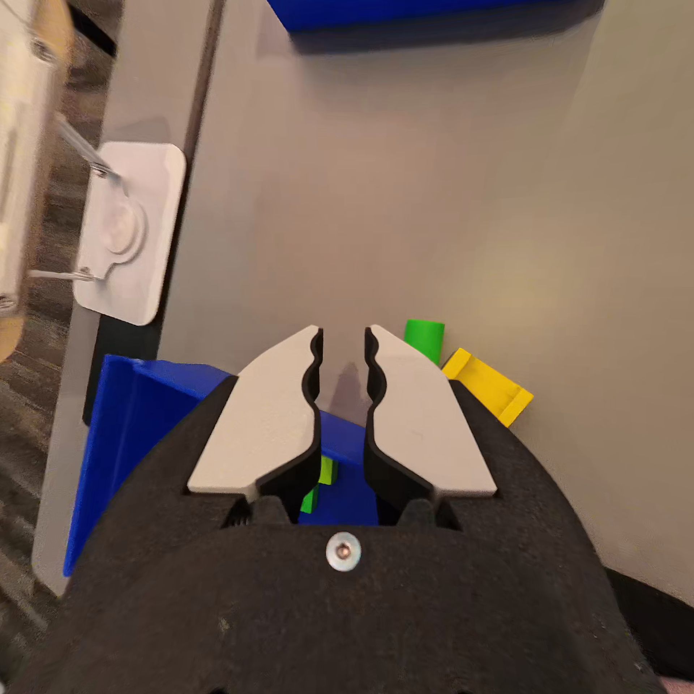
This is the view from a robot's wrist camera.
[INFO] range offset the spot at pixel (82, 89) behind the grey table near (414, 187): 1.29 metres
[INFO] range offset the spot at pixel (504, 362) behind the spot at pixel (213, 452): 0.17 metres
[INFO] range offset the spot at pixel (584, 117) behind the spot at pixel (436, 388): 0.13 metres
